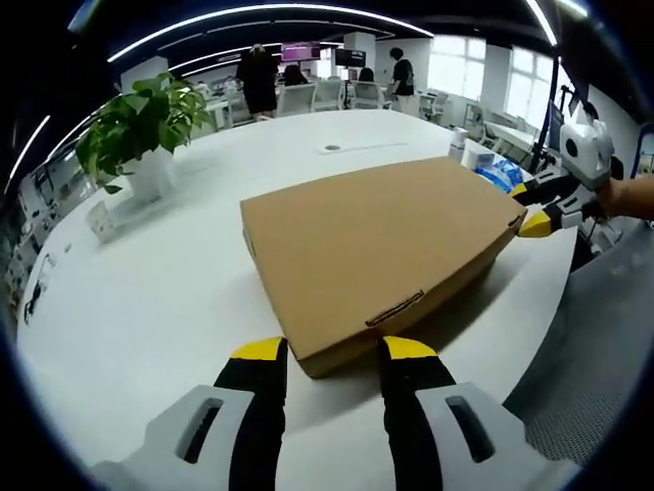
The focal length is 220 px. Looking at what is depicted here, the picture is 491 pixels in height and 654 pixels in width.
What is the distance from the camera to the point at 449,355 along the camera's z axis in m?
0.168

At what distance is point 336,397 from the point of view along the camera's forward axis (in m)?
0.148

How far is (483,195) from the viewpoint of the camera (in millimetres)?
196

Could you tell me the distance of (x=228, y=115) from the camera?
232.9 centimetres

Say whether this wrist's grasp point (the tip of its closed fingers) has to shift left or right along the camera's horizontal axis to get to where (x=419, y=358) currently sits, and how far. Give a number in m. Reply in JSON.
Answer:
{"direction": "right", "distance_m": 0.041}

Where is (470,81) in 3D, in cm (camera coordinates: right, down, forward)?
(314.0, -374.1, 316.5)

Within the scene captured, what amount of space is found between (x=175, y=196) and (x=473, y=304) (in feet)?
1.922

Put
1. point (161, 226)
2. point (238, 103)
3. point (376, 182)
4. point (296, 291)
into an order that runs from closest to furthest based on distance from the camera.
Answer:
1. point (296, 291)
2. point (376, 182)
3. point (161, 226)
4. point (238, 103)

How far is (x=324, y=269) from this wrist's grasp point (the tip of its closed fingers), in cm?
3.5

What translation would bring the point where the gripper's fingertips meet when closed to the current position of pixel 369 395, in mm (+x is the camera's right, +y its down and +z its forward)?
(32, 78, 24)

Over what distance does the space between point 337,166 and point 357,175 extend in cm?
26.1

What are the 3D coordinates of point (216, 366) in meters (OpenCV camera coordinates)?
(-0.114, 0.118, 0.159)

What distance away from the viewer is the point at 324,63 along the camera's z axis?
400.9cm

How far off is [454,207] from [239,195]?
0.352m

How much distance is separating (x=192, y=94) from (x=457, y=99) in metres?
5.467

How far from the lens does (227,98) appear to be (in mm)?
2160

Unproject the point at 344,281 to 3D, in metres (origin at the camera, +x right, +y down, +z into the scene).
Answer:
(0.006, 0.022, 0.120)

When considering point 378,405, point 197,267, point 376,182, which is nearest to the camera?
point 378,405

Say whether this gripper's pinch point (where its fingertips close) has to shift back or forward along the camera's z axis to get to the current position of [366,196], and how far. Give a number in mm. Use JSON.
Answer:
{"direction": "forward", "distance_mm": 57}

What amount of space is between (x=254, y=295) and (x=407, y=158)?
475 millimetres

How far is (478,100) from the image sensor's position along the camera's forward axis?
327.9 centimetres

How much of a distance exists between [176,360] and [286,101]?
7.006 ft

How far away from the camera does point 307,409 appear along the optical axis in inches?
5.47

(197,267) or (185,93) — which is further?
(185,93)

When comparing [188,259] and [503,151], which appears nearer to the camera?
[188,259]

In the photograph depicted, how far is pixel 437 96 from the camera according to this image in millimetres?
3489
